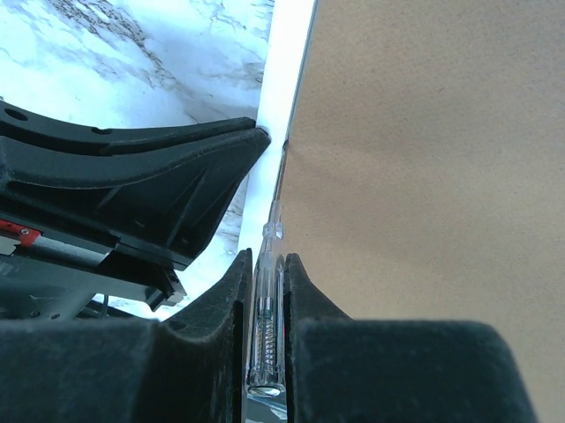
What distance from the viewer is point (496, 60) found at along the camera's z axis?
0.512 feet

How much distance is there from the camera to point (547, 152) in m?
0.175

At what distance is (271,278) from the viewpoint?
0.127 m

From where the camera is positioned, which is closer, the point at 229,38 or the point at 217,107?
the point at 229,38

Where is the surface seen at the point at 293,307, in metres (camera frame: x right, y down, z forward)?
(0.002, 0.023, 0.086)

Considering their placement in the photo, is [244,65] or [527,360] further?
[527,360]

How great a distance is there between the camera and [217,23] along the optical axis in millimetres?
191

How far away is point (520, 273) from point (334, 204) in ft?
0.425

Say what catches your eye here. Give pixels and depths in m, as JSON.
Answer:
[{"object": "thin screwdriver", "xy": [267, 264], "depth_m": 0.134}]

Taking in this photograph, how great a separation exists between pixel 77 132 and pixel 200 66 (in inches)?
3.45

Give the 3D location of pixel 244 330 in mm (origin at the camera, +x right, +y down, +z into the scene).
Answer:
(-10, 30, 88)

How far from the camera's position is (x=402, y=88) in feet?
0.568

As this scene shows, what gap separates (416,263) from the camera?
9.27 inches

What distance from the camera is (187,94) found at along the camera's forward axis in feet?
0.719

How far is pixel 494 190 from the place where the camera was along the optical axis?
0.194 metres

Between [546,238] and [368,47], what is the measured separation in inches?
6.12

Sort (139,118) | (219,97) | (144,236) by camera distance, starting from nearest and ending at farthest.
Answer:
(144,236) < (219,97) < (139,118)

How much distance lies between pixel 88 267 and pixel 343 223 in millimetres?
150
